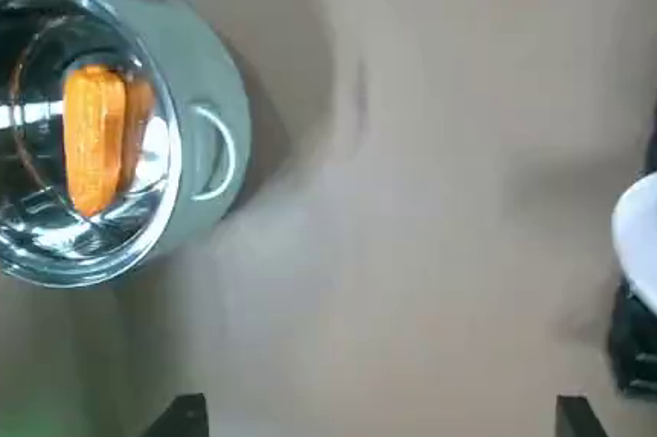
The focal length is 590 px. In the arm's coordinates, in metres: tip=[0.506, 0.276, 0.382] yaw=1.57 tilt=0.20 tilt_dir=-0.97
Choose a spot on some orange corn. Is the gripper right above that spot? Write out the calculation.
Orange corn: pixel (96, 99)
Going straight down, the gripper lands at: (480, 159)
Gap right in the image ~ -0.305 m
Gap up in the image ~ 0.058 m
Image right, in the arm's axes = (cos(yaw), sin(yaw)) = (cos(1.57), sin(1.57)) = (0.001, 1.000)
Image up, in the arm's axes = (-sin(yaw), cos(yaw)) = (-1.000, 0.001)
Move = gap right * image right + gap up * image up = -0.305 * (0.001, 1.000) + 0.058 * (-1.000, 0.001) = (-0.058, -0.305) m
Goal = tip + move = (0.506, 0.276) + (-0.058, -0.305) = (0.448, -0.029) m
Distance to move = sqrt((-0.058)**2 + (-0.305)**2) = 0.310 m
Lined up (within 0.02 m)? 0.310 >= 0.02, so no
